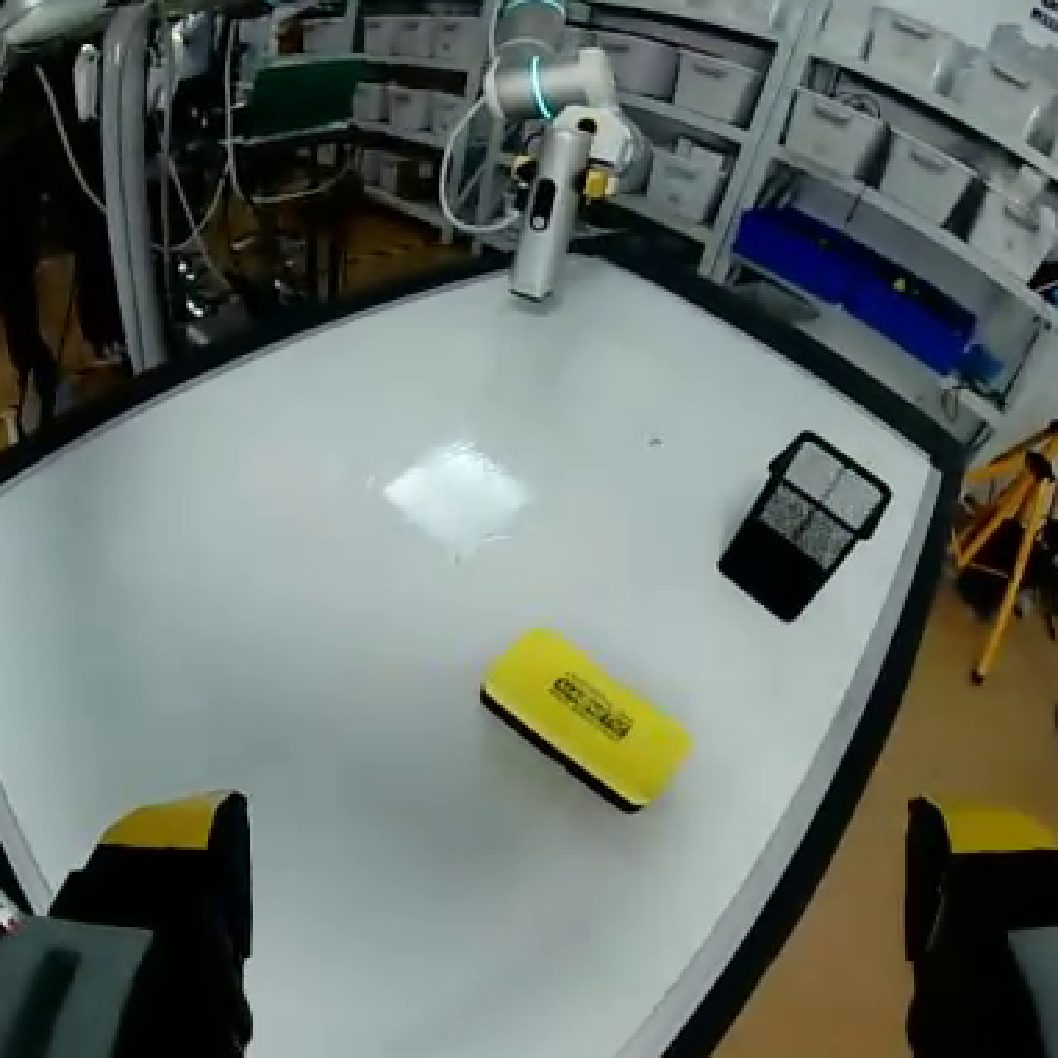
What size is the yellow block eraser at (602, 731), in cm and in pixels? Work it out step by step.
Physical size: about 10.5 cm
Edges: (504, 658), (667, 779)
Size in pixels = sqrt((667 - 504)^2 + (779 - 658)^2) = 203 px
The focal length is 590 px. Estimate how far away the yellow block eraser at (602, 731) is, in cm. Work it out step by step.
Distance from the camera = focal length * physical size / size in pixels = 590 * 10.5 / 203 = 30.5 cm
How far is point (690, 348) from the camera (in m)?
0.648
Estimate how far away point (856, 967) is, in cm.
89.0
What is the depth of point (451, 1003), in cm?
20.1
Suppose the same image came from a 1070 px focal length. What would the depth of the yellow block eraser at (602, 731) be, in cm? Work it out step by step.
Distance from the camera = focal length * physical size / size in pixels = 1070 * 10.5 / 203 = 55.3 cm
